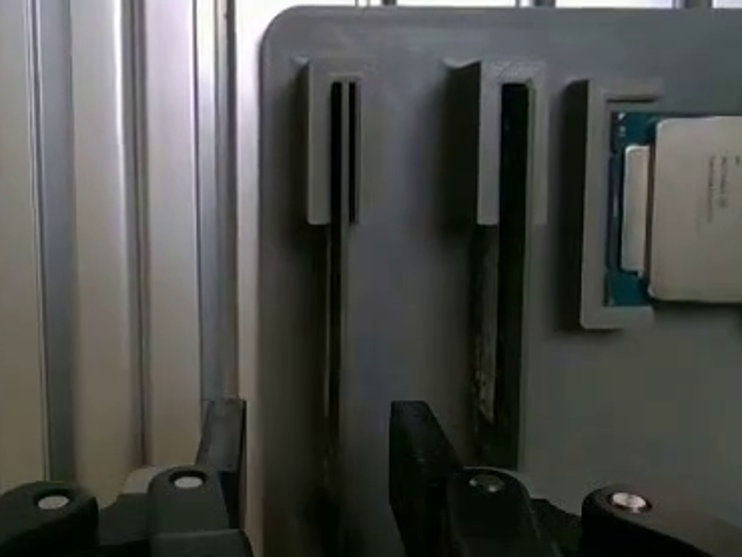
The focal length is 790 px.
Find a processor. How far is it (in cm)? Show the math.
Position in the image: (728, 203)
Opposite edges: (722, 115), (722, 303)
Size in the image = 303 - 115 = 188 px
Real size ≈ 4.3 cm
Depth = focal length · real size / size in the image = 790 · 4.3 / 188 = 18.1 cm
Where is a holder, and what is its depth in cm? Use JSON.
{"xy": [422, 49], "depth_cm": 18.9}
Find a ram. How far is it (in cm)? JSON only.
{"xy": [335, 309], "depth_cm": 18.0}
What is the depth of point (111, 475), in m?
0.20
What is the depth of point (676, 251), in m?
0.18
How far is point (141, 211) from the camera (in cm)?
19.9
